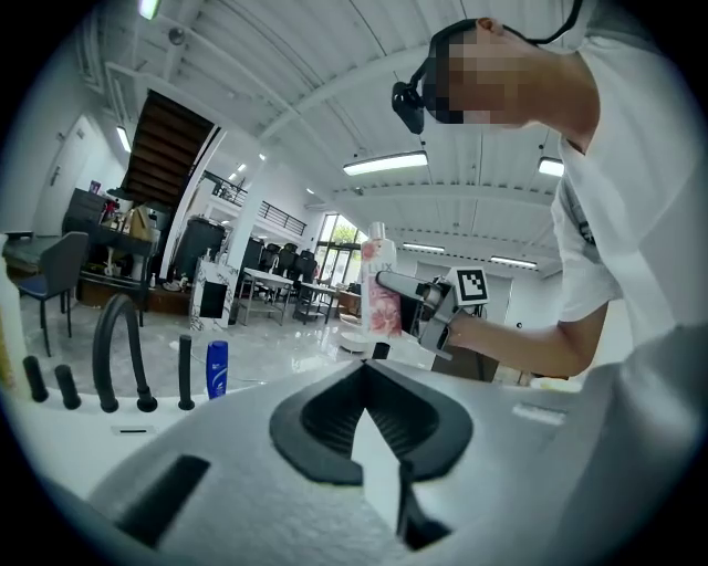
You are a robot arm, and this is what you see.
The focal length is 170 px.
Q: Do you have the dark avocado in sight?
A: No.
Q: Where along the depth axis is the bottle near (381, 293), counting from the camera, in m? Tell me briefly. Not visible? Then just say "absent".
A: It's 0.28 m away.
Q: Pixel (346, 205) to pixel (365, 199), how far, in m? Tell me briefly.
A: 0.83 m
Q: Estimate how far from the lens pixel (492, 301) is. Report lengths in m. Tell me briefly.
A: About 4.23 m.
